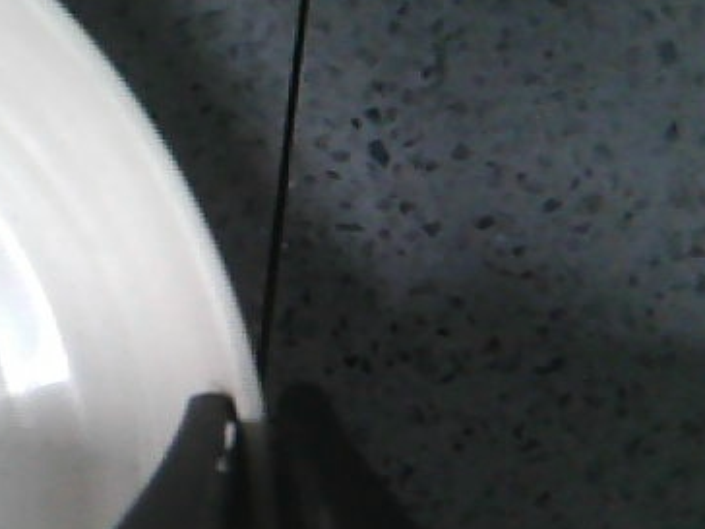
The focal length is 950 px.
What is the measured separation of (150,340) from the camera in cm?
12.9

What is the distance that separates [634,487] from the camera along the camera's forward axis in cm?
14.9

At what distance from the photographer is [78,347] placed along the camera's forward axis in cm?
13.4

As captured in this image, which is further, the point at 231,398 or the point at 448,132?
the point at 448,132

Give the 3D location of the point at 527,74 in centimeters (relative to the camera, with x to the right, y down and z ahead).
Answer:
(2.6, -2.8, 14.3)

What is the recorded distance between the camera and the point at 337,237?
0.469 ft

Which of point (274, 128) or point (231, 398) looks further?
point (274, 128)

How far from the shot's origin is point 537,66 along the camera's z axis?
14.3 centimetres

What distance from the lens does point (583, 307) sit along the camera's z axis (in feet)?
0.481

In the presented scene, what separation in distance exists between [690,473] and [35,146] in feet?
0.348

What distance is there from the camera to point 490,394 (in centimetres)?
14.7

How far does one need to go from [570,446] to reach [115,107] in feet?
0.272

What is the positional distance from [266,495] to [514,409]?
0.176ft

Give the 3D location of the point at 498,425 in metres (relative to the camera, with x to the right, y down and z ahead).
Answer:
(0.021, 0.024, 0.147)

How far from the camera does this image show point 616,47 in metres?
0.144

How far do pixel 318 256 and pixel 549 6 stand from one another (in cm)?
5.0

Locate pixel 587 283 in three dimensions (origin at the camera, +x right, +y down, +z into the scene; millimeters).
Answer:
(34, 3, 146)

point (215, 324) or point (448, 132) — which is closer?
point (215, 324)

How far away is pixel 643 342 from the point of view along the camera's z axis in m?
0.148

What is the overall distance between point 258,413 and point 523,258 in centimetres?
5.5
